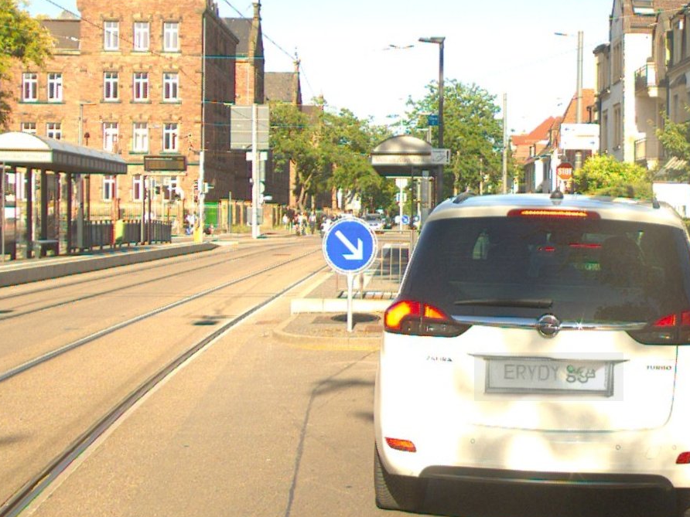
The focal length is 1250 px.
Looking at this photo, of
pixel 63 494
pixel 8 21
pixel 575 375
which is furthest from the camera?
pixel 8 21

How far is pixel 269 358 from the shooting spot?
13.6 meters

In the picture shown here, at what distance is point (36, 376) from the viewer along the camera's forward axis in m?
12.4

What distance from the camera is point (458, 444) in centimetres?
579

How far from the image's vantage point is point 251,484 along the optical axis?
7.43 m

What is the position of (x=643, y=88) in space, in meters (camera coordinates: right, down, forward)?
(15.40, -8.38, 63.27)

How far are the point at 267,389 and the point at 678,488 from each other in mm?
5550

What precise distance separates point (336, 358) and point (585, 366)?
7797 millimetres

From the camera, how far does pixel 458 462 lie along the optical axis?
5.79m

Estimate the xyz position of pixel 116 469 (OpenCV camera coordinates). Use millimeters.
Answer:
(-1361, 1208, 7794)

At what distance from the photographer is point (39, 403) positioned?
1063 centimetres

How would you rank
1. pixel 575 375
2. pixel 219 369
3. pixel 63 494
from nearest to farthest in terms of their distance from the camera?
1. pixel 575 375
2. pixel 63 494
3. pixel 219 369

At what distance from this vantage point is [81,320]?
18.8 m

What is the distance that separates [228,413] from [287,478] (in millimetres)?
2626

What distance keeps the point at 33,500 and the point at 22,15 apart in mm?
54305

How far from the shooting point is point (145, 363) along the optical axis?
13.3m

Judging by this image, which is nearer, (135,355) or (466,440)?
(466,440)

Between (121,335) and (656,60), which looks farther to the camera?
(656,60)

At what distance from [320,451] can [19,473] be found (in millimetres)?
1819

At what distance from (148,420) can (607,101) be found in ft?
213

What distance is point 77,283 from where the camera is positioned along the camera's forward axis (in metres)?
28.8

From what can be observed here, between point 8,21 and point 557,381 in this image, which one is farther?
point 8,21

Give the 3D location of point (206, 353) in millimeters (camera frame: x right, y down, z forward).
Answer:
(-1516, 1004, 14225)
